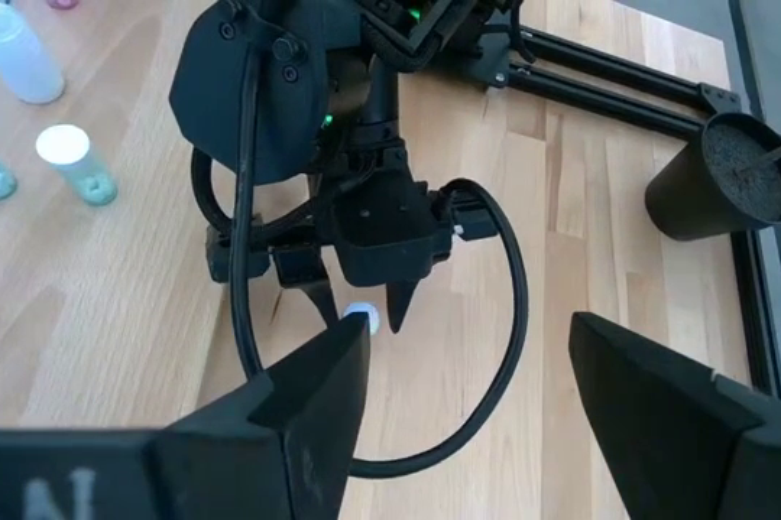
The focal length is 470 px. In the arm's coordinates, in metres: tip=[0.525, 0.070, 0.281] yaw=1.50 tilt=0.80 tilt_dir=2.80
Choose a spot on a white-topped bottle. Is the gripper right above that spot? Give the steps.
White-topped bottle: at (0, 33)
Spot straight below the gripper: (340, 419)
Error right in the image ≈ -0.233 m
Error up in the image ≈ 0.207 m
Image right, in the arm's axes = (cos(yaw), sin(yaw)) = (cos(1.50), sin(1.50)) = (0.071, 0.997)
Image up, in the arm's axes = (-sin(yaw), cos(yaw)) = (-0.997, 0.071)
Move = error right × image right + error up × image up = -0.233 × (0.071, 0.997) + 0.207 × (-0.997, 0.071) = (-0.223, -0.218) m
Goal = tip + move = (0.525, 0.070) + (-0.223, -0.218) = (0.302, -0.148) m
Length of the move = √((-0.223)² + (-0.218)²) = 0.312 m
Lined up (within 0.02 m)? 0.312 ≥ 0.02, so no
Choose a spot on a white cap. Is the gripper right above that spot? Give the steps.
White cap: at (64, 145)
Spot straight below the gripper: (340, 419)
Error right in the image ≈ -0.181 m
Error up in the image ≈ 0.137 m
Image right, in the arm's axes = (cos(yaw), sin(yaw)) = (cos(1.50), sin(1.50)) = (0.071, 0.997)
Image up, in the arm's axes = (-sin(yaw), cos(yaw)) = (-0.997, 0.071)
Move = error right × image right + error up × image up = -0.181 × (0.071, 0.997) + 0.137 × (-0.997, 0.071) = (-0.149, -0.171) m
Goal = tip + move = (0.525, 0.070) + (-0.149, -0.171) = (0.376, -0.101) m
Length of the move = √((-0.149)² + (-0.171)²) = 0.227 m
Lined up (within 0.02 m)? 0.227 ≥ 0.02, so no
